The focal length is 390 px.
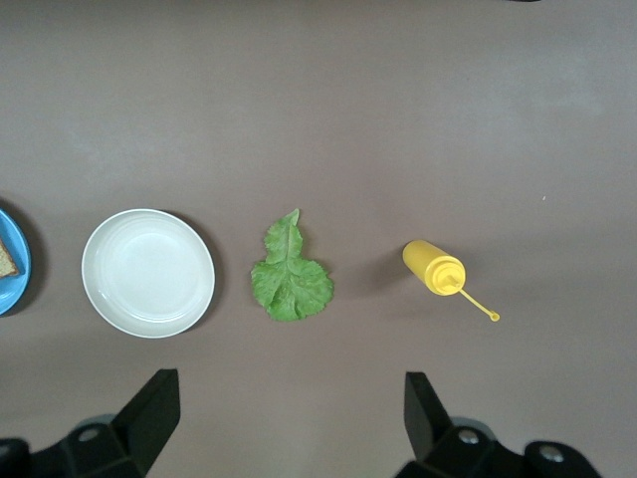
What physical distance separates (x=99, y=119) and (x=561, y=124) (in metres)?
0.67

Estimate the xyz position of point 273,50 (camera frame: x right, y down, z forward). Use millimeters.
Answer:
(-67, -266, 536)

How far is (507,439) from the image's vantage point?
24.97 inches

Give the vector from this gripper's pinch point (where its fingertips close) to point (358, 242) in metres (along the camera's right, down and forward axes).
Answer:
(0.068, -0.057, 0.418)

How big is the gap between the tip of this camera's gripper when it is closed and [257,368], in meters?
0.49

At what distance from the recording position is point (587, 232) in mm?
575

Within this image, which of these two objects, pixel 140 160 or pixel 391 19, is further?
pixel 140 160

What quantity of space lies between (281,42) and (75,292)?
0.49m

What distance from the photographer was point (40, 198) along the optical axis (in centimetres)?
57.6

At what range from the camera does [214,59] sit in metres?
0.54

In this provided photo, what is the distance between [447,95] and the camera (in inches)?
21.40

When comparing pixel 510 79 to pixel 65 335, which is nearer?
pixel 510 79

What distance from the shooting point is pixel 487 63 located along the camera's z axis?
53.6 centimetres

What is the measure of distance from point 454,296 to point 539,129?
0.27 m

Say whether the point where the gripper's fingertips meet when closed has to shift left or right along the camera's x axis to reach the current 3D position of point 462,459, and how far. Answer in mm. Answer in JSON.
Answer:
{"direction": "right", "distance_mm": 46}

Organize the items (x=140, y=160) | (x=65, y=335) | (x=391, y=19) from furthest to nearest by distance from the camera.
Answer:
(x=65, y=335) > (x=140, y=160) > (x=391, y=19)

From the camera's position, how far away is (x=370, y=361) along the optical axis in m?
0.61

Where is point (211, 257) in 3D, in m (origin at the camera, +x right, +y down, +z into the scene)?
(-0.167, 0.026, 0.588)

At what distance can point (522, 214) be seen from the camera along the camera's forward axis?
0.57 m

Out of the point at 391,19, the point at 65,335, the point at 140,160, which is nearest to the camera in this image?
the point at 391,19

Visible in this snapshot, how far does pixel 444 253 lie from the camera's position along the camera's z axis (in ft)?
1.53

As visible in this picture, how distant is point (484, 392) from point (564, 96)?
46.6cm

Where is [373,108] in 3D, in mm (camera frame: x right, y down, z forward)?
(75, -189, 548)

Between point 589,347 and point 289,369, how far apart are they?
0.48 meters

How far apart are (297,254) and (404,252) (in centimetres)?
15.9

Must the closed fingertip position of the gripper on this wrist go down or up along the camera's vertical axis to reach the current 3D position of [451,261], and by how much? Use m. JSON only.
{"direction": "up", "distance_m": 0.036}
